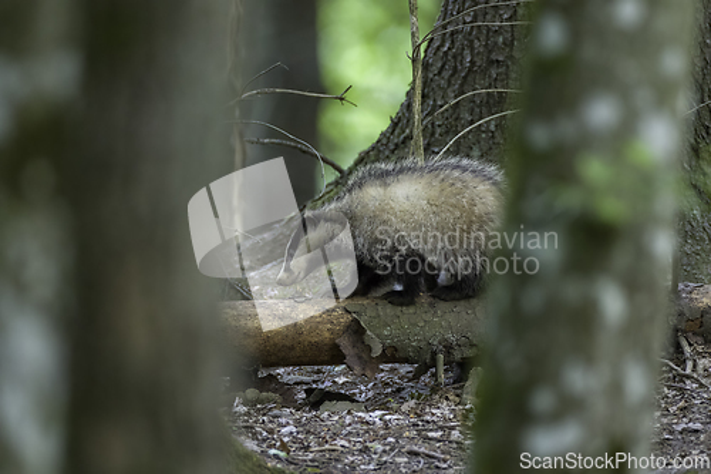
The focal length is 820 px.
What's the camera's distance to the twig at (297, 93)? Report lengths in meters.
2.40 m.

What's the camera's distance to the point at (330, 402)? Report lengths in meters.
2.38 m.

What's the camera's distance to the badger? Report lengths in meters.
2.65 m.

